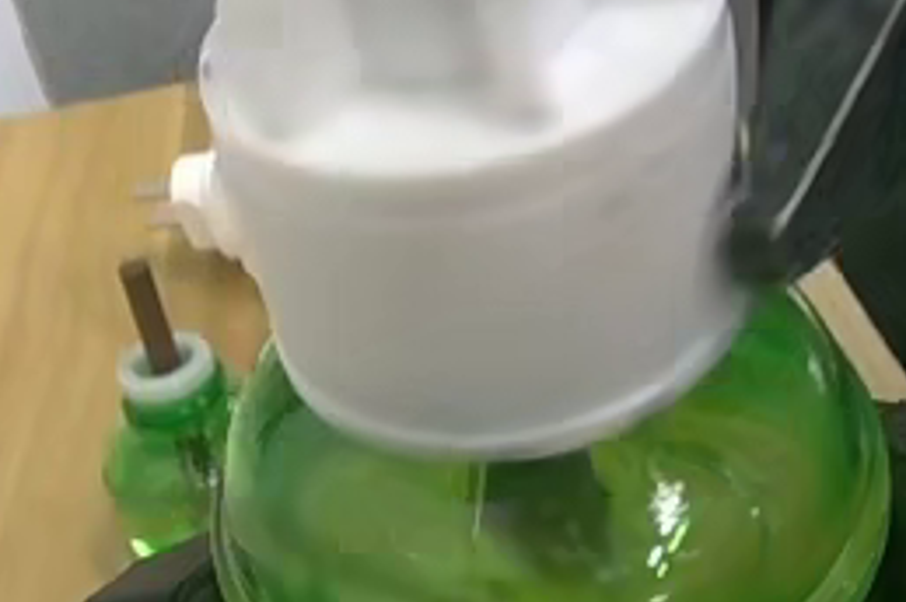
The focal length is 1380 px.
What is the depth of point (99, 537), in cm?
34.8
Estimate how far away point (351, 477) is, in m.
0.07
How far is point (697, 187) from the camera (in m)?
0.06
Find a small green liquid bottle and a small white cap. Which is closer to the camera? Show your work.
Small green liquid bottle: pixel (166, 449), depth ~ 29.7 cm
Small white cap: pixel (470, 75), depth ~ 5.9 cm
Depths: 5.9 < 29.7
Closer: small white cap
